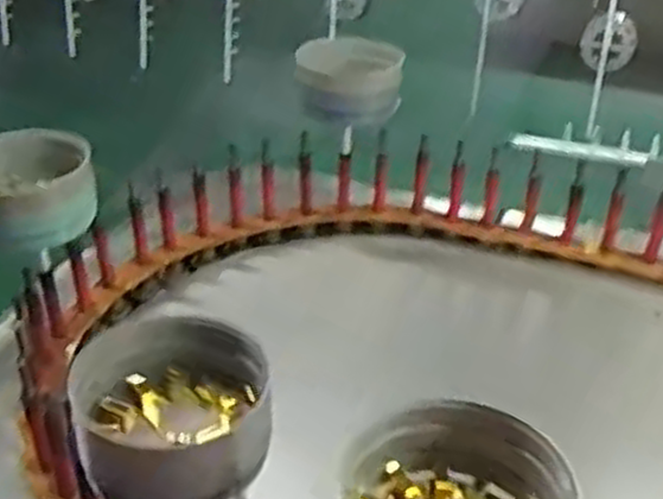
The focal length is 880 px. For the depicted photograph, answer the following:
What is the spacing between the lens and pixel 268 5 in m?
2.721

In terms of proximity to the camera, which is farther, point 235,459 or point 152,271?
point 152,271

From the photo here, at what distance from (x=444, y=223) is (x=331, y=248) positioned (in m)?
0.161

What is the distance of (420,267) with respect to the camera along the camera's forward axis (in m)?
1.219

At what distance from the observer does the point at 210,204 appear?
1200mm

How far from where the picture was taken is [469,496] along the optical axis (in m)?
0.583

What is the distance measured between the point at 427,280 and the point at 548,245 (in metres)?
0.168

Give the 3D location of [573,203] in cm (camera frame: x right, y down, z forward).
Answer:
(31.1, -5.9, 114.8)

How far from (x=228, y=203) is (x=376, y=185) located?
21.0cm

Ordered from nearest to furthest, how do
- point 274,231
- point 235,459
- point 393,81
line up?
point 235,459, point 393,81, point 274,231

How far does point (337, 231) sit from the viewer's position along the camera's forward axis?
4.122 ft

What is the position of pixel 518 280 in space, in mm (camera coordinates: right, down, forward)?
(251, 42, 1190)

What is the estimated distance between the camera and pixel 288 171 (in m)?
1.233

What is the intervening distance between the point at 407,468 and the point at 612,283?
2.124 ft

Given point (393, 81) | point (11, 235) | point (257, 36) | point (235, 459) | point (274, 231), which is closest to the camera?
point (235, 459)

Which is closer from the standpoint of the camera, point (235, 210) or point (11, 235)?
point (11, 235)

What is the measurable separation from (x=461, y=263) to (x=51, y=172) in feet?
1.879

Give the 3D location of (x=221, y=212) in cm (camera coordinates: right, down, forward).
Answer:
(-15.3, -5.2, 121.2)

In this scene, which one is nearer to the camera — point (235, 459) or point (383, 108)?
point (235, 459)

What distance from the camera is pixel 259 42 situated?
2.800m

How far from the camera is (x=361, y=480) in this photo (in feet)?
1.912

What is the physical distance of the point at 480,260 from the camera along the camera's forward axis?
121.3 centimetres
